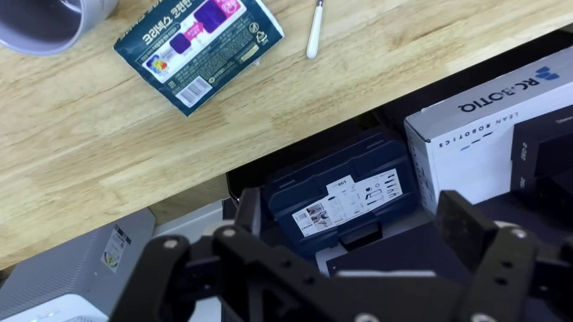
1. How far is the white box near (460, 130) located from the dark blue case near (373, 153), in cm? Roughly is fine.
Roughly 19 cm.
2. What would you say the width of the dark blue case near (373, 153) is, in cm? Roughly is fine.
I'd put it at 37 cm.
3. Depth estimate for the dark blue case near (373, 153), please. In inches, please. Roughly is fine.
About 31 in.
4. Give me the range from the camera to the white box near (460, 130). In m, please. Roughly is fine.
0.70 m, roughly.
